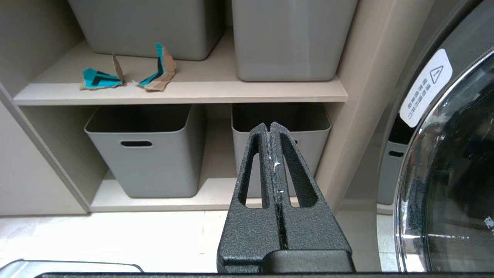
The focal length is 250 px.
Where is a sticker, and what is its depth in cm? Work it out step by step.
Pixel: (436, 73)
Endpoints: (403, 120), (447, 58)
Size in the image = sqrt((447 - 403)**2 + (120 - 58)**2) = 76 px
True size ~ 9.7 cm
Distance = focal length * true size / size in the image = 250 * 9.7 / 76 = 31.9 cm
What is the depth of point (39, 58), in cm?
59.0
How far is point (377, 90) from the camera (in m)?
0.474
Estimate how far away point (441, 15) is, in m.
0.300
